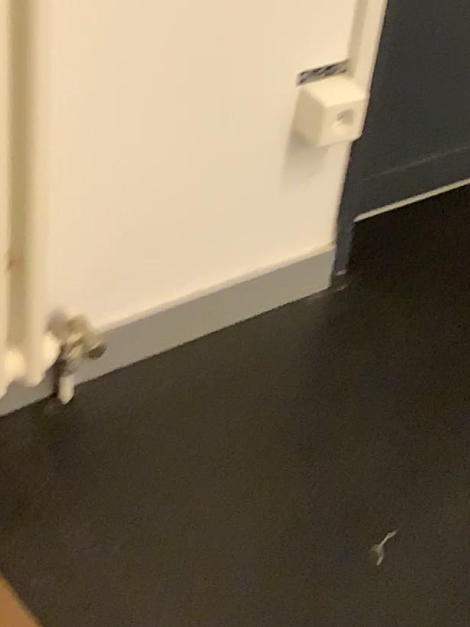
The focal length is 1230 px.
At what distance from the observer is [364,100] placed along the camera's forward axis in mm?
1633

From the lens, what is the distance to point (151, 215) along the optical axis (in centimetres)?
158

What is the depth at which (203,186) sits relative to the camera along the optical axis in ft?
5.25

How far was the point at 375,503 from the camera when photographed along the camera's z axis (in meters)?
1.57

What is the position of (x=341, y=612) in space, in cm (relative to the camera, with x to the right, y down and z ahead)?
(12, 34, 145)

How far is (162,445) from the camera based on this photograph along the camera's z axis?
161 centimetres

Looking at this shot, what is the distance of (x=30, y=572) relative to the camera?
146 cm

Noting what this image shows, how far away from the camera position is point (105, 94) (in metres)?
1.41

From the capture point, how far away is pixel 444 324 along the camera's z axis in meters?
1.84

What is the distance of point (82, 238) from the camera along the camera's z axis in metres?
1.53
